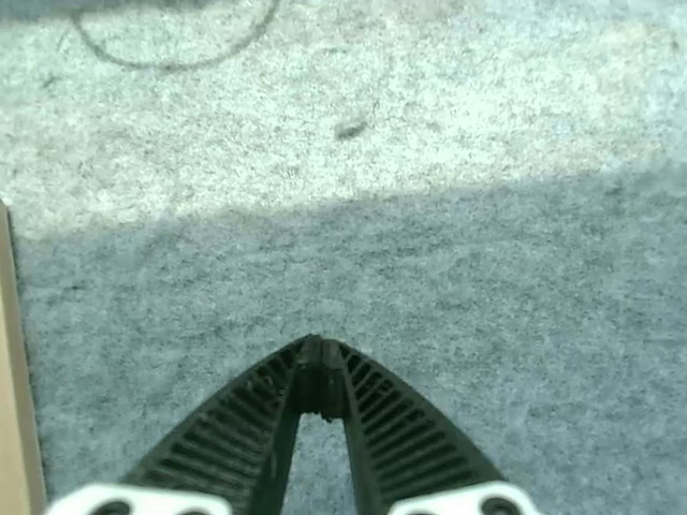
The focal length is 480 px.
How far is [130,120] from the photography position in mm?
190

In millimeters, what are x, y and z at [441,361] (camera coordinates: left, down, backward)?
(-30, 36, -166)

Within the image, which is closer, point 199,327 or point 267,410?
point 267,410

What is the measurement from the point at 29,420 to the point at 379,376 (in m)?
0.125

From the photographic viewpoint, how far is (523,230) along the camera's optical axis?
179 mm

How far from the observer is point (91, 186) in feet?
0.599

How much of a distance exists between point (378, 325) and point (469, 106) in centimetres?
9.5

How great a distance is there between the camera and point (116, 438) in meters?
0.159

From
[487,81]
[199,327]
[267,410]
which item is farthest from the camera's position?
[487,81]

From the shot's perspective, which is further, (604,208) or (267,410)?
(604,208)

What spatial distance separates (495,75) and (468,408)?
0.428 feet

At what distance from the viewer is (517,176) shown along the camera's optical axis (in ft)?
0.607

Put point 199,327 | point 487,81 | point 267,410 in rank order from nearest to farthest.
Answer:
point 267,410
point 199,327
point 487,81

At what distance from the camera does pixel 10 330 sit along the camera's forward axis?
16.1cm

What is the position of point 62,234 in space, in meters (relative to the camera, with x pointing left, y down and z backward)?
(0.107, -0.008, -0.178)

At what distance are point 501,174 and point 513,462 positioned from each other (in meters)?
0.102

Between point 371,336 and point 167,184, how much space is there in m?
0.095

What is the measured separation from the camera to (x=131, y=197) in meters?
0.181

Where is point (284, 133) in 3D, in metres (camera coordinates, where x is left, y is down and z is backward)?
(0.028, -0.048, -0.189)

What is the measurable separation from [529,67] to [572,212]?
64 millimetres

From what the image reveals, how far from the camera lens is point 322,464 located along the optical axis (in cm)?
15.7

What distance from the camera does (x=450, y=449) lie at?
8.6cm

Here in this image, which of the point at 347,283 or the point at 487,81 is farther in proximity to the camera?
the point at 487,81
